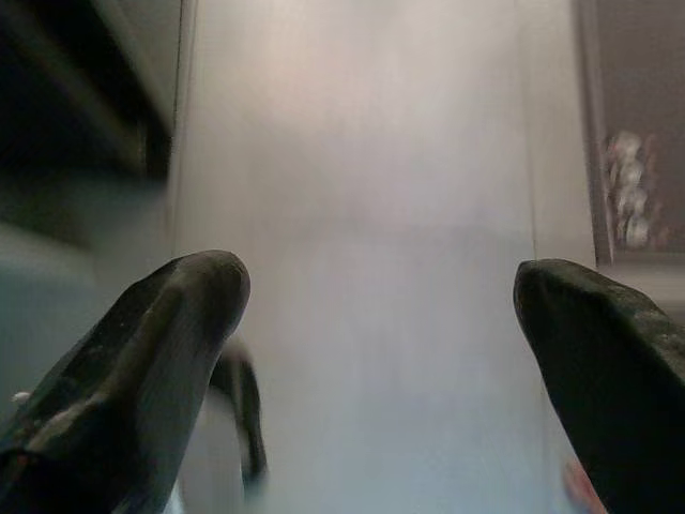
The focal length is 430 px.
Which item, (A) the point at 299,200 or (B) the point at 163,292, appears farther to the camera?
(A) the point at 299,200

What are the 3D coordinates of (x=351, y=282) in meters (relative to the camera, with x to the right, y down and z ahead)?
(0.014, 0.045, 0.667)

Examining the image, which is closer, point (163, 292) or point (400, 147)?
point (163, 292)

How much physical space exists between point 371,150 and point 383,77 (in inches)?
5.50

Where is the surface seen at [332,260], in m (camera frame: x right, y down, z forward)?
(-0.016, 0.012, 0.672)

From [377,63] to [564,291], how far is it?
749 mm

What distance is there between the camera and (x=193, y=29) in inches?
28.25

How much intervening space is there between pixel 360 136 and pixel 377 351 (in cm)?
34.8

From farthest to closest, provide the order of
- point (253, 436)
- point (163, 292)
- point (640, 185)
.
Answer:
point (640, 185), point (253, 436), point (163, 292)

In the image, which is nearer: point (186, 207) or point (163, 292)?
point (163, 292)

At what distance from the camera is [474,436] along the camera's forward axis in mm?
646

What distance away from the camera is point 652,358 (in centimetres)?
6.2

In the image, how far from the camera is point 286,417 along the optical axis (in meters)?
0.63

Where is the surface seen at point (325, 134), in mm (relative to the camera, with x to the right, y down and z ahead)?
(-27, -195, 712)

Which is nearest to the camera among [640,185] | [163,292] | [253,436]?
[163,292]

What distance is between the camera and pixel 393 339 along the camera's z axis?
659 millimetres

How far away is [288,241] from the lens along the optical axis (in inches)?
26.42

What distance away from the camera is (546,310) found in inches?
3.49

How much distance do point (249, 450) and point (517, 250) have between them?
1.692 ft

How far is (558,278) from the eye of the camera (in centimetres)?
8.5

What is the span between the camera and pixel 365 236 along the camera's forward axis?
0.68 meters

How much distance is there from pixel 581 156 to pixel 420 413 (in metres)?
0.53

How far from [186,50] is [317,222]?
1.176 ft
